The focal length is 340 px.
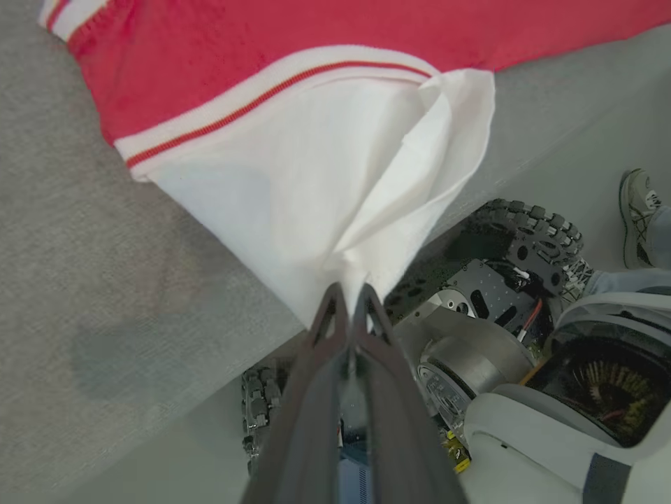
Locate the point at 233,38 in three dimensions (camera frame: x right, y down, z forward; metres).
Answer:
(-0.048, -0.101, 0.167)

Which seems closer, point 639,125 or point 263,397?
point 263,397

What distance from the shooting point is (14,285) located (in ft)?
0.532

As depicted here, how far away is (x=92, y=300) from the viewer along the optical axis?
176mm

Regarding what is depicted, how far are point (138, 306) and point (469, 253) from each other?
51.3 cm

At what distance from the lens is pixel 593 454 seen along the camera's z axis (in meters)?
0.196

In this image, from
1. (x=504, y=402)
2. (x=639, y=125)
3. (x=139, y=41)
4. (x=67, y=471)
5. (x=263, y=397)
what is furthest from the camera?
(x=639, y=125)

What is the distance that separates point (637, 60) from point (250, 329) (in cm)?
51.4

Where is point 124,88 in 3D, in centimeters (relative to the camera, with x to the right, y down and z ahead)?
(-9.0, -7.0, 15.3)

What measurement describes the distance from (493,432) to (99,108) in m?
0.328

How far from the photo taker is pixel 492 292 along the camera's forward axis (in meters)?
0.561

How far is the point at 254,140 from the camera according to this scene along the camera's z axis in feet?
0.538

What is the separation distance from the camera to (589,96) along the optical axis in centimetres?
33.7

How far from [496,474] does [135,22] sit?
38.4cm

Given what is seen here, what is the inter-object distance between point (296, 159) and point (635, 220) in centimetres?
108.7

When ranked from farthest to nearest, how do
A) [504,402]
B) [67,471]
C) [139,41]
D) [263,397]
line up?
[263,397] → [504,402] → [67,471] → [139,41]

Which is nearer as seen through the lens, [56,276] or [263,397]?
[56,276]

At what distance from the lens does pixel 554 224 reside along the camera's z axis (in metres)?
0.526

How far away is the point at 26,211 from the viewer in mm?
161

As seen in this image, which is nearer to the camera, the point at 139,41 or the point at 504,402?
the point at 139,41

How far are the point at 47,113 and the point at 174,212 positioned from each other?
6.8 centimetres

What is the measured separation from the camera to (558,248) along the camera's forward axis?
21.29 inches

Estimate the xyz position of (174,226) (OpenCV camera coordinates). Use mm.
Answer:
(-85, -13, 189)
